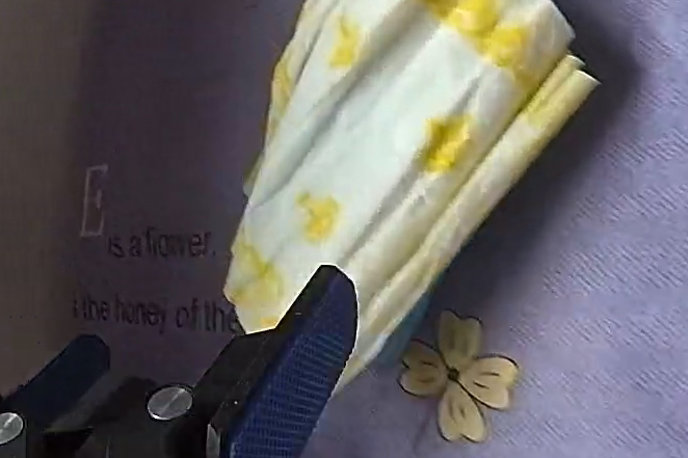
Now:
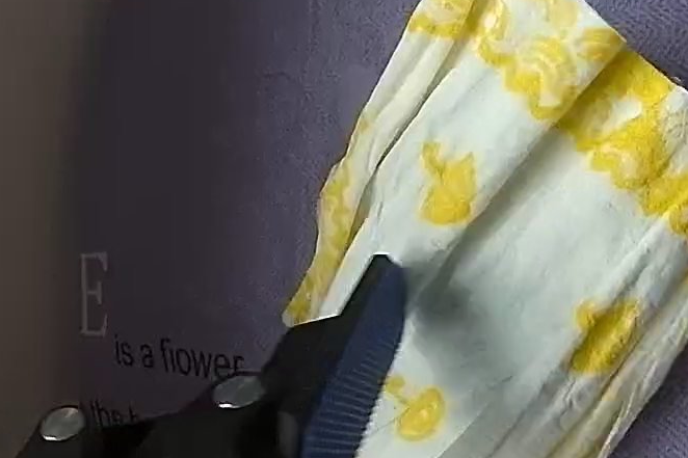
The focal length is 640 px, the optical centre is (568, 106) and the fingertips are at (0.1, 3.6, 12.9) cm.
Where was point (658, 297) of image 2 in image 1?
[489, 115]
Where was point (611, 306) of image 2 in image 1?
[451, 118]
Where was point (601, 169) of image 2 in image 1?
[450, 25]
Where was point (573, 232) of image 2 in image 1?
[429, 69]
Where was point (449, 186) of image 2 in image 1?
[348, 43]
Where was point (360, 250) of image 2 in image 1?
[293, 107]
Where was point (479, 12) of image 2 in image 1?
out of view
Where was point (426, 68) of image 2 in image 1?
out of view
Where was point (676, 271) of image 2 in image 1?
[502, 96]
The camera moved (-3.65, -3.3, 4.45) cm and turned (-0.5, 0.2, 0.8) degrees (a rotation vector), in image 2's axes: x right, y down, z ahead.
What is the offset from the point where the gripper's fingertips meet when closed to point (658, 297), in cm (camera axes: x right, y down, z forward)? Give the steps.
In image 1: (489, 115)
Lens distortion: small
With the camera's turn undone = (489, 115) rotated by (0.5, -0.2, -0.8) degrees = (487, 111)
Parallax in y = 111 - 297 = -186 px
Pixels from centre = 111 - 106 = 5 px
Depth = (focal length · move down - pixels from centre · move ahead) / parallax = (640 · (-3.3) - 5 · 4.45) / (-186) = (-2112 - 22.25) / (-186) = -2134.25 / (-186) = 11.5 cm
Right of the camera ≈ 1.7 cm
Down from the camera ≈ 3.6 cm
Offset = (right, down, depth) - fingertips = (1.7, 3.6, 11.5) - (0.1, 3.6, 12.9) = (1.6, 0.0, -1.4) cm
Between the fingers? yes
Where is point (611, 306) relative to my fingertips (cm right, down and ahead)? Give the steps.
In image 1: (451, 118)
Lens distortion: small
With the camera's turn undone = (451, 118) rotated by (0.5, -0.2, -0.8) degrees = (449, 114)
Parallax in y = 114 - 306 = -192 px
Pixels from centre = 114 - 106 = 8 px
Depth = (focal length · move down - pixels from centre · move ahead) / parallax = (640 · (-3.3) - 8 · 4.45) / (-192) = (-2112 - 35.6) / (-192) = -2147.6 / (-192) = 11.2 cm
Right of the camera = (x - centre x) · depth / focal length = (611 - 568) · 11.2 / 640 = 0.8 cm
Down from the camera = (y - centre y) · depth / focal length = (306 - 106) · 11.2 / 640 = 3.5 cm
Offset = (right, down, depth) - fingertips = (0.8, 3.5, 11.2) - (0.1, 3.6, 12.9) = (0.7, -0.1, -1.7) cm
Between the fingers? yes
